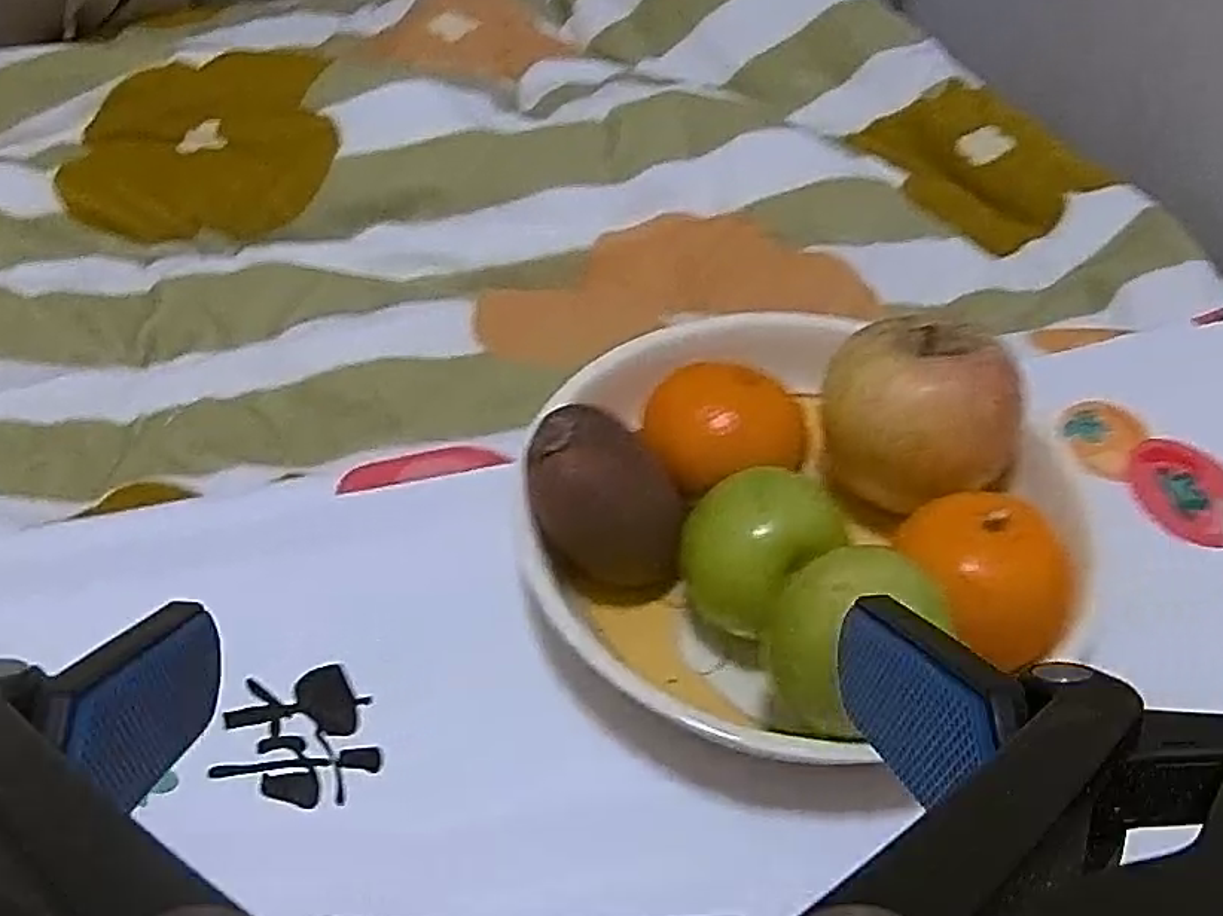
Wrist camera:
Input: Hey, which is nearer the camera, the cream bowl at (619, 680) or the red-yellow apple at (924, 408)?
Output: cream bowl
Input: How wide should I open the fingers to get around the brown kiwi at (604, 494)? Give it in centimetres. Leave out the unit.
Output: 5.0
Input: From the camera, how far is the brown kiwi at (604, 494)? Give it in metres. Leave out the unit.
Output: 0.333
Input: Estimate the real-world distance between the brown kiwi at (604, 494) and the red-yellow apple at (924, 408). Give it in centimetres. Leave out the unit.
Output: 11.0
